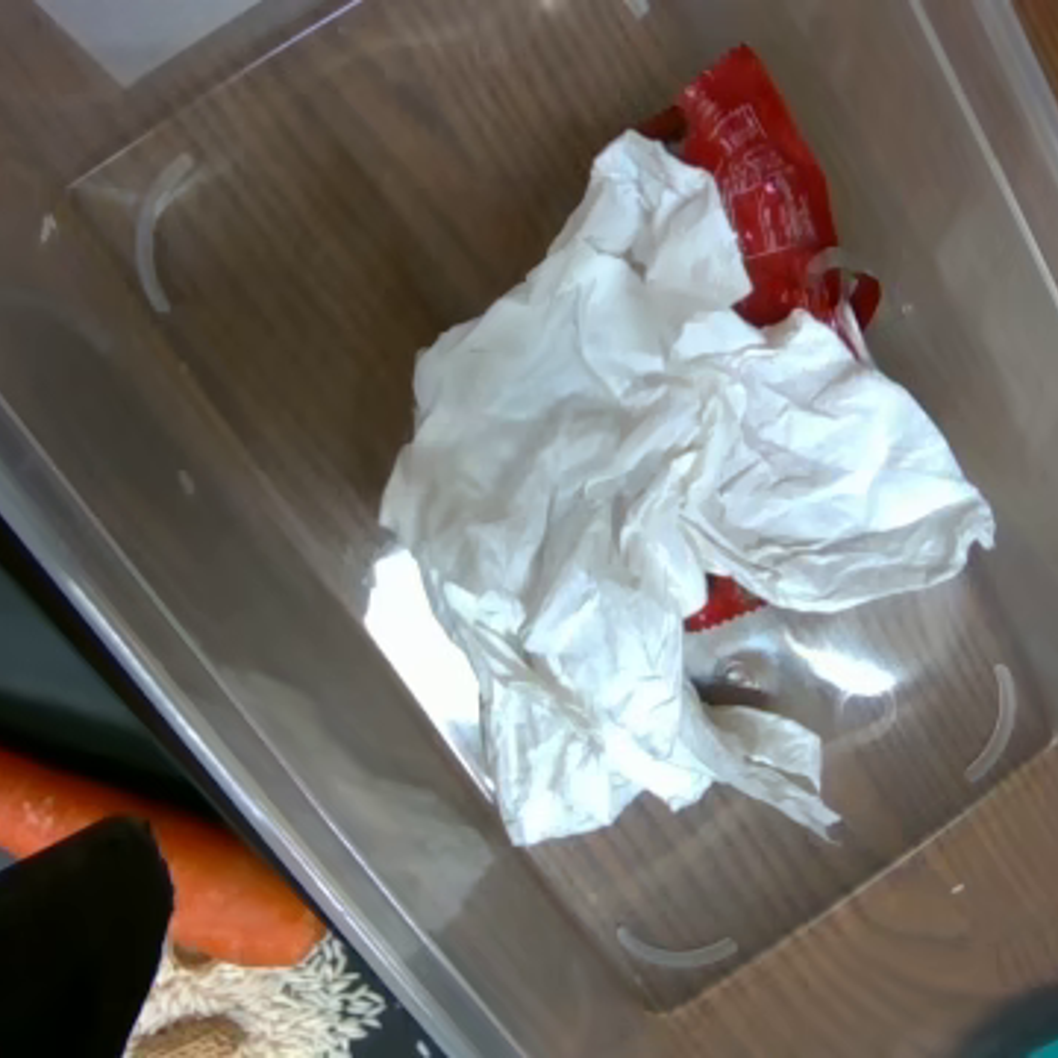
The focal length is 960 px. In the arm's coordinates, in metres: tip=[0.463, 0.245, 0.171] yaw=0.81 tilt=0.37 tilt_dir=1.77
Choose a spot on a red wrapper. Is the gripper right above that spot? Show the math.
Red wrapper: pixel (753, 163)
Where the gripper would land: (499, 585)
Gap right in the image ~ 0.058 m
Gap up in the image ~ 0.097 m
Image right, in the arm's axes = (cos(yaw), sin(yaw)) = (cos(0.81), sin(0.81)) = (0.689, 0.724)
Image up, in the arm's axes = (-sin(yaw), cos(yaw)) = (-0.724, 0.689)
Move = gap right * image right + gap up * image up = 0.058 * (0.689, 0.724) + 0.097 * (-0.724, 0.689) = (-0.030, 0.109) m
Goal = tip + move = (0.463, 0.245) + (-0.030, 0.109) = (0.433, 0.354) m
Distance to move = sqrt((-0.030)**2 + 0.109**2) = 0.113 m
Lined up (within 0.02 m)? 0.113 >= 0.02, so no
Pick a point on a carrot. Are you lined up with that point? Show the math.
Carrot: pixel (30, 794)
Where the gripper would land: (499, 585)
Gap right in the image ~ -0.112 m
Gap up in the image ~ -0.052 m
Image right, in the arm's axes = (cos(yaw), sin(yaw)) = (cos(0.81), sin(0.81)) = (0.689, 0.724)
Image up, in the arm's axes = (-sin(yaw), cos(yaw)) = (-0.724, 0.689)
Move = gap right * image right + gap up * image up = -0.112 * (0.689, 0.724) + (-0.052) * (-0.724, 0.689) = (-0.040, -0.117) m
Goal = tip + move = (0.463, 0.245) + (-0.040, -0.117) = (0.423, 0.128) m
Distance to move = sqrt((-0.040)**2 + (-0.117)**2) = 0.124 m
Lined up (within 0.02 m)? 0.124 >= 0.02, so no
